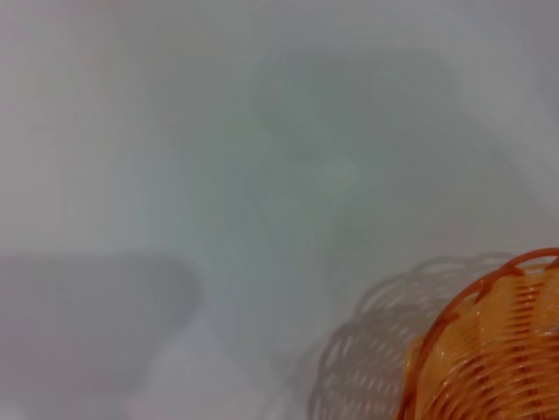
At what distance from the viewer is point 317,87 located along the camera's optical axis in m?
0.260

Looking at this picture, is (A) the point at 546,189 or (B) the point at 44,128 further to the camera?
(A) the point at 546,189

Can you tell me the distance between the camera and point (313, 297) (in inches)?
8.70

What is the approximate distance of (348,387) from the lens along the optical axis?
0.212 metres

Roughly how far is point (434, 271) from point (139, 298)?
130 millimetres

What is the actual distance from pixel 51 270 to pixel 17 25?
0.109 meters

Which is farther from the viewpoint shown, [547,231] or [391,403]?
[547,231]

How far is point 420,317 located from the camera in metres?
0.231

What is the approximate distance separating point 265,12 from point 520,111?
146 mm

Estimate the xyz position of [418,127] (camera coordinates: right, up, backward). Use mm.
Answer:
(73, 43, -268)

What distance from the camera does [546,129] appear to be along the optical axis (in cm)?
29.1

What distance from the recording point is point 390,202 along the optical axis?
24.8cm

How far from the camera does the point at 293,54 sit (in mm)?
263

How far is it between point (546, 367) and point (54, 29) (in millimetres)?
252

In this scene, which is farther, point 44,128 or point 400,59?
point 400,59

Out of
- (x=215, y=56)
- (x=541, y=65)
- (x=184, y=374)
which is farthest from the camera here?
(x=541, y=65)

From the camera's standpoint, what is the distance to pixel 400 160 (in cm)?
25.8

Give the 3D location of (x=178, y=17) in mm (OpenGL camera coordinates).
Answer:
(-45, 92, -252)

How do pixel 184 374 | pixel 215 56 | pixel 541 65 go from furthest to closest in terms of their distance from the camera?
pixel 541 65 → pixel 215 56 → pixel 184 374

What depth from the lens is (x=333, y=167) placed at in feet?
0.808

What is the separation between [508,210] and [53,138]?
0.212 metres

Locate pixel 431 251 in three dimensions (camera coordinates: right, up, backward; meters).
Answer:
(0.072, -0.018, -0.244)

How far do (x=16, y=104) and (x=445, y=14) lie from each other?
22.8 centimetres
